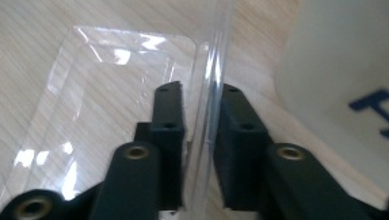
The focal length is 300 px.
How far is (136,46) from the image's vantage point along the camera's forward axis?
169mm

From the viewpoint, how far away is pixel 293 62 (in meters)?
0.13

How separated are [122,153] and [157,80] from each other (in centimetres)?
9.3

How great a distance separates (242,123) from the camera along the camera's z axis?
3.15 inches

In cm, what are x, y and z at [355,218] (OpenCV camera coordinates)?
(2.8, 1.9, 5.6)

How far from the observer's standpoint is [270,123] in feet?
0.49

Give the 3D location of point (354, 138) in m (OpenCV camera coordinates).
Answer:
(0.065, 0.011, 0.127)

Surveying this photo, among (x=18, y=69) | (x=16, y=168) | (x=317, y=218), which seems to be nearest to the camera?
(x=317, y=218)

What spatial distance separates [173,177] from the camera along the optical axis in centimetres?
7.9

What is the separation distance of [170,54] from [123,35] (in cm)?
3.2

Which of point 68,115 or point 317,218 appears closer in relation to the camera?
point 317,218

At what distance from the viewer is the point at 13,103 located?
0.517 ft

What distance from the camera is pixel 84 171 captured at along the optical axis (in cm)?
14.2

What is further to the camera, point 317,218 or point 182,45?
point 182,45

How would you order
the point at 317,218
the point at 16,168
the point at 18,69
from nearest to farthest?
the point at 317,218
the point at 16,168
the point at 18,69

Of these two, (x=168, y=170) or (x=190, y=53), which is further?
(x=190, y=53)

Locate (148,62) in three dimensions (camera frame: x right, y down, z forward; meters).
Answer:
(-0.026, -0.027, 0.165)

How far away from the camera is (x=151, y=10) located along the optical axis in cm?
17.9

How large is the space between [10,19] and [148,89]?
0.364 feet

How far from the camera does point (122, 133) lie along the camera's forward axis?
0.15 m

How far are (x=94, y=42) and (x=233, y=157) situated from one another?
5.04 inches

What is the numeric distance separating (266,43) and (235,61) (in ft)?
0.07
